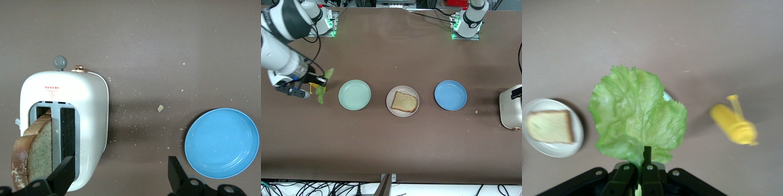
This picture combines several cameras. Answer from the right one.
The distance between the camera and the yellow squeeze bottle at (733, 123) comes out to 33.0 centimeters.
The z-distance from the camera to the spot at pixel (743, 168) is 48.8 centimeters.
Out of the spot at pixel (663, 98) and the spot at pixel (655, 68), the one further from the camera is the spot at pixel (655, 68).
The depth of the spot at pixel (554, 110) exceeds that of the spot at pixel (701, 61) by 7.0 centimeters.
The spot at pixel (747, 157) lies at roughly 47.8 centimeters from the camera.
